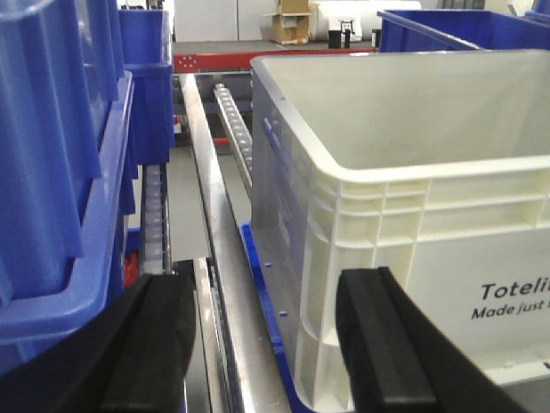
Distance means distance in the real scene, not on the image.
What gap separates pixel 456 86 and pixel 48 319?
0.54m

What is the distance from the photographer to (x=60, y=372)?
2.89 inches

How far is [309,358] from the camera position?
340mm

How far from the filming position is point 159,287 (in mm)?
108

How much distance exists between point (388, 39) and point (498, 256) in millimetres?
838

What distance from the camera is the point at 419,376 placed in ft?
0.26

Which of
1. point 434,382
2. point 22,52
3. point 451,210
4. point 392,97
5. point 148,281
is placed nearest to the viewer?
point 434,382

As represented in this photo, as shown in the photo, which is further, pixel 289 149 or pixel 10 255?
pixel 289 149

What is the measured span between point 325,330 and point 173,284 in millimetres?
228

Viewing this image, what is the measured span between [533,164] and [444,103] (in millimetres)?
327

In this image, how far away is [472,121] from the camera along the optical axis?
600mm

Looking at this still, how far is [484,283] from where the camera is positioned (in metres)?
0.32

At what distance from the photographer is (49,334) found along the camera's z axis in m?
0.23

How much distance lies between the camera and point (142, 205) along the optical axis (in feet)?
2.11

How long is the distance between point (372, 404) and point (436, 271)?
245mm

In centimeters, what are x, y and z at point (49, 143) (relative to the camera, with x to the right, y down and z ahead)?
(-11.9, -3.3, 22.8)

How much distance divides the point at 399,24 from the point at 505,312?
0.79m

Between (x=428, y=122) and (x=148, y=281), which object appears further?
(x=428, y=122)

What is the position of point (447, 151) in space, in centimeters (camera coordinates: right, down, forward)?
(24.1, -7.7, 61.9)

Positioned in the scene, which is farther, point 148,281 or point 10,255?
point 10,255

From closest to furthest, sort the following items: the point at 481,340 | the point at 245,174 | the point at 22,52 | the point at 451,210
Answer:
the point at 22,52, the point at 451,210, the point at 481,340, the point at 245,174

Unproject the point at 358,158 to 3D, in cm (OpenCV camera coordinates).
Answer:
(11.1, -6.4, 58.4)

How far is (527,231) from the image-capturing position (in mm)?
300
